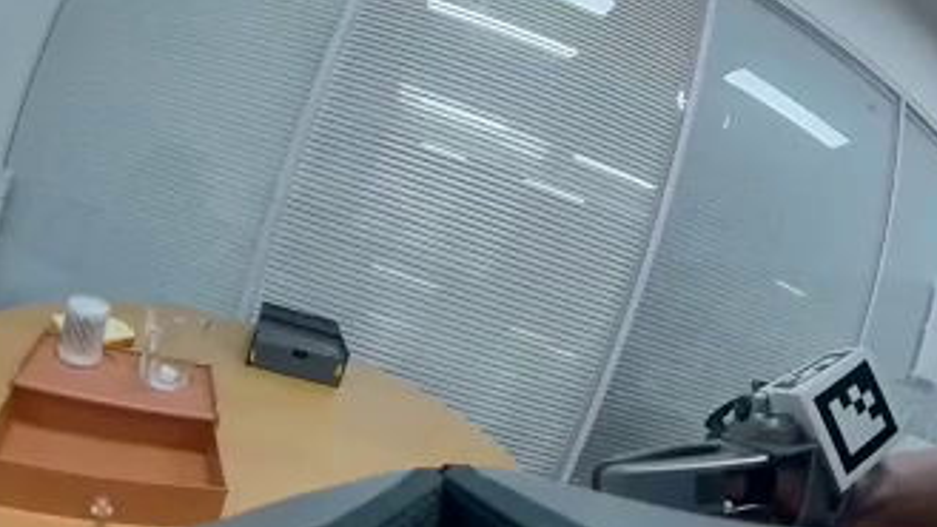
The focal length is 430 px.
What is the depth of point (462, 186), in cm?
121.7
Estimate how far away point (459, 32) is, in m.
1.213
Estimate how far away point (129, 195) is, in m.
1.199
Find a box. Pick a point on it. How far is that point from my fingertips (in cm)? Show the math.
Where the fingertips would meet: at (458, 441), depth ≈ 11.0 cm
Box: at (294, 340), depth ≈ 88.2 cm
Forward = object depth − fingertip depth = 88.2 − 11.0 = 77.2 cm
Right of the fingertips ≈ -29.3 cm
Down from the fingertips ≈ 15.2 cm
Total distance = √(forward² + right² + down²) = √(77.2² + (-29.3)² + 15.2²) = 84.0 cm
